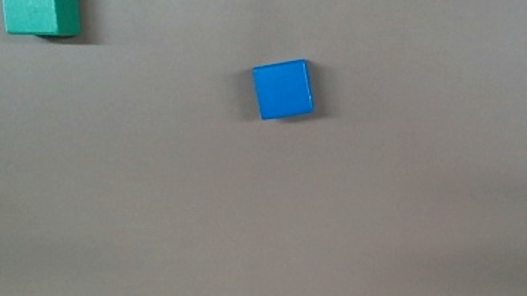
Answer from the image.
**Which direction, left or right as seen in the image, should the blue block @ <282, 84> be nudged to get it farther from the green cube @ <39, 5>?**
right

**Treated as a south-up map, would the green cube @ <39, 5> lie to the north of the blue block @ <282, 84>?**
no

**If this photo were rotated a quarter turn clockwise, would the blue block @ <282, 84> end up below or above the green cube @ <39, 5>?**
below

